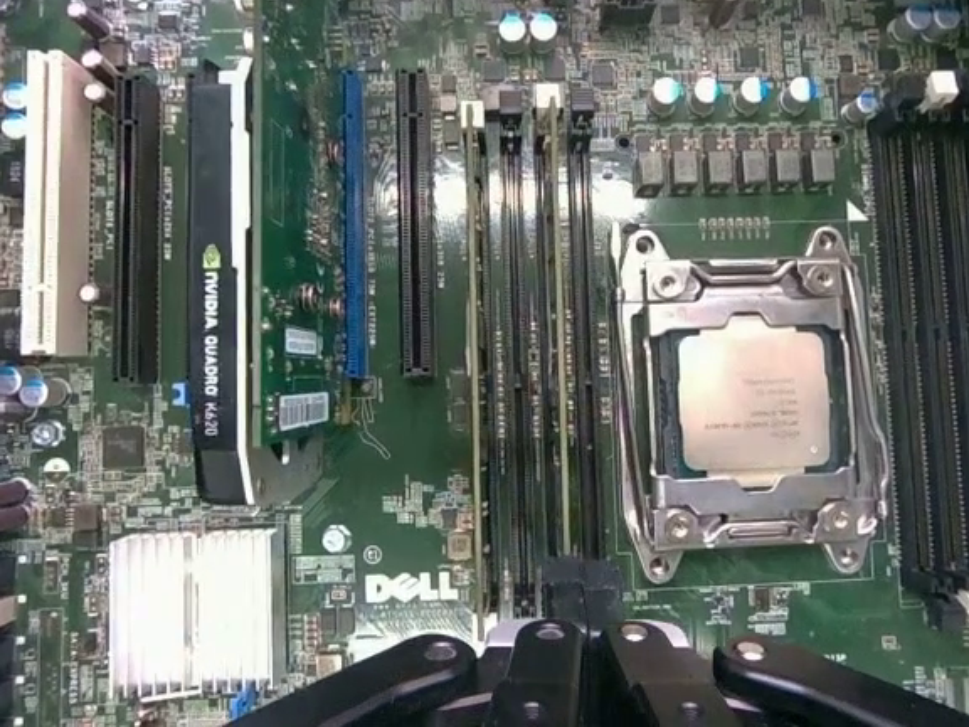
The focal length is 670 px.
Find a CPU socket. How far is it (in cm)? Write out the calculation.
Position in the image: (752, 399)
Endpoints: (742, 260), (755, 545)
Apparent size = sqrt((755 - 742)^2 + (545 - 260)^2) = 285 px
Physical size ≈ 8.2 cm
Depth = focal length * physical size / apparent size = 670 * 8.2 / 285 = 19.3 cm
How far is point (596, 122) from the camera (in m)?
0.204
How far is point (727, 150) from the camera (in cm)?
19.8
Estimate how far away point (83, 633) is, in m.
0.187
